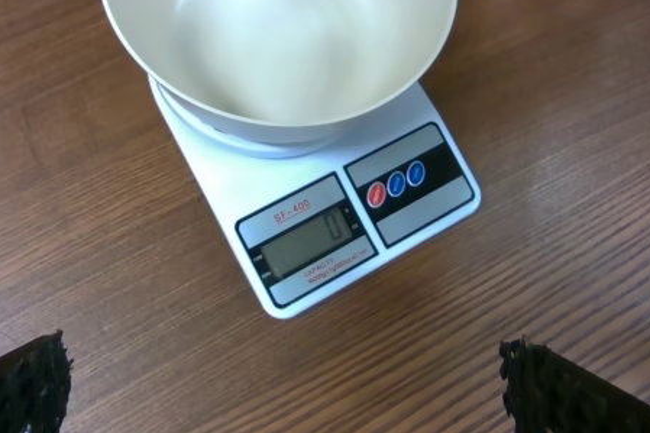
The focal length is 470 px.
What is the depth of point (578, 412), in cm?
7.6
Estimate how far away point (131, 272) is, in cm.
27.6
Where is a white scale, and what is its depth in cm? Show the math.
Pixel: (330, 204)
Edges: (211, 204), (423, 91)
Apparent size = √((423 − 211)² + (204 − 91)²) = 240 px
Actual size ≈ 14.9 cm
Distance = focal length × actual size / apparent size = 470 × 14.9 / 240 = 29.2 cm
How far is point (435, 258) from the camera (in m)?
0.29
